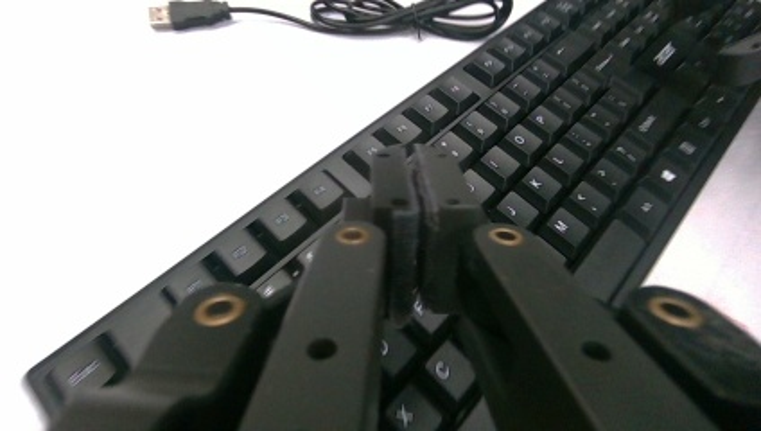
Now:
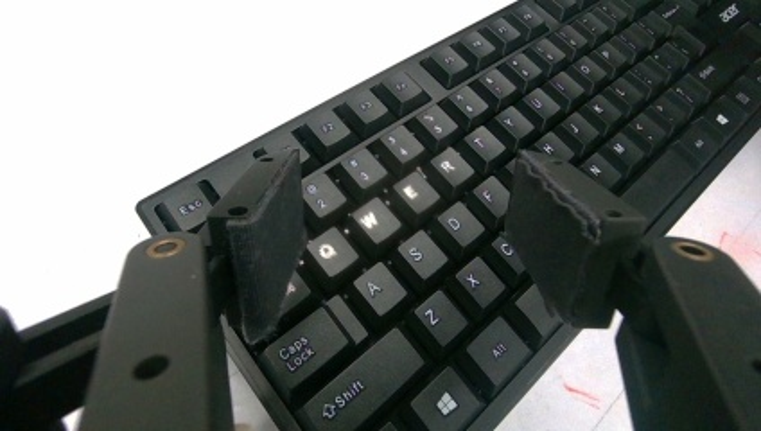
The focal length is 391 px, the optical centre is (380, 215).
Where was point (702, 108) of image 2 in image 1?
[646, 166]
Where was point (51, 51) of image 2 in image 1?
out of view
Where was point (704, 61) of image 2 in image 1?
[643, 112]
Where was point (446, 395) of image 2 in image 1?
out of view
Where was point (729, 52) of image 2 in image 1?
[668, 99]
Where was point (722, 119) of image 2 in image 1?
[668, 175]
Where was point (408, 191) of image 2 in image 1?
hidden
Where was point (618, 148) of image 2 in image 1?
[560, 226]
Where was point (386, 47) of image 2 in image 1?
[315, 134]
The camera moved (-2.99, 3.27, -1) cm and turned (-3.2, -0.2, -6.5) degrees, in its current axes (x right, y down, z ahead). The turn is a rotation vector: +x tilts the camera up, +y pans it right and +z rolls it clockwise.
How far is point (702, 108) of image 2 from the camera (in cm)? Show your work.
Match in image 1: (646, 166)
Lens distortion: small
With the camera's turn undone = (646, 166) rotated by (3.2, 0.2, 6.5) degrees = (655, 174)
Shift in y = 174 - 108 = 66 px
Pixels from centre = 174 - 215 = -41 px
Depth = (focal length * move down - pixels from centre * move ahead) / shift = (391 * 3.27 - (-41) * (-1)) / 66 = (1278.57 - 41) / 66 = 1237.57 / 66 = 18.8 cm
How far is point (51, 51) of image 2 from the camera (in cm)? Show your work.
Match in image 1: out of view, so can't triangulate
Estimated depth ≈ 17.2 cm
